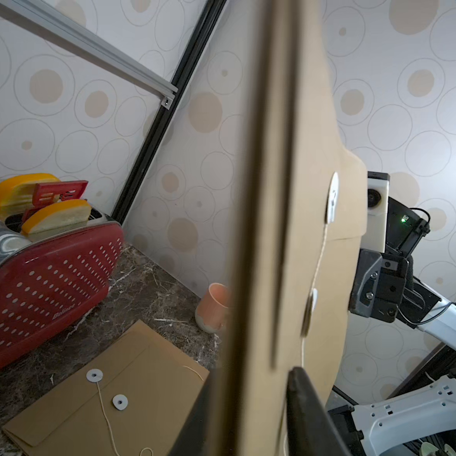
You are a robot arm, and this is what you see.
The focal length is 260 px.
The left/right displacement of the red toaster at column 27, row 282 relative to the tool tip is 29.2 cm to the left.
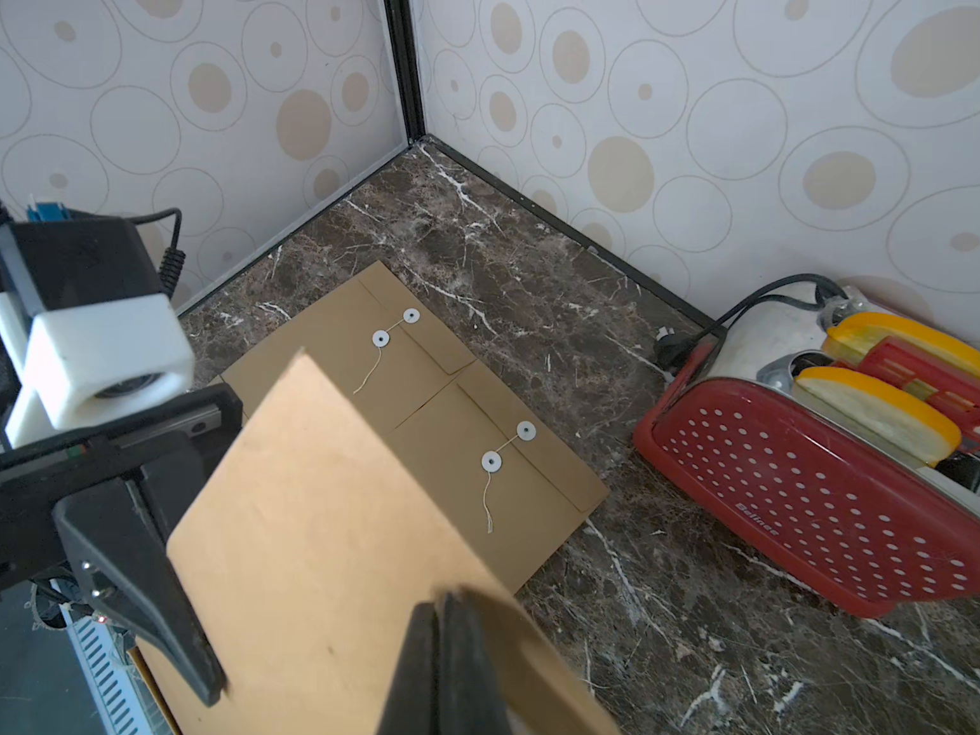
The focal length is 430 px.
The left/right displacement of the red toaster at column 825, row 488 relative to the tool tip is 31.7 cm to the right.
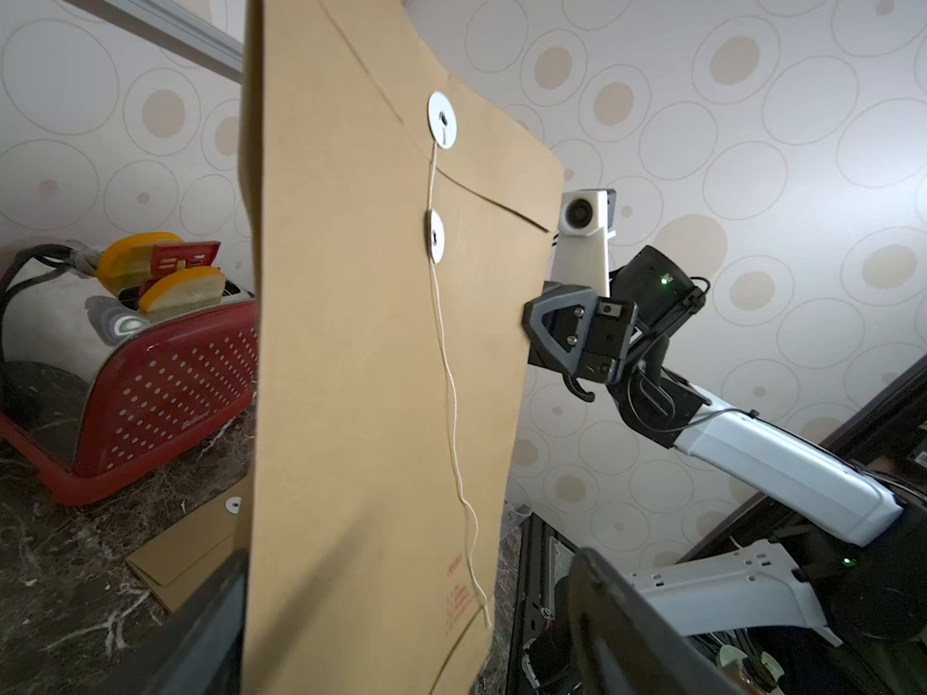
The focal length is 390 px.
The left/right displacement of the red toaster at column 132, row 372 relative to the tool tip is 26.2 cm to the left.
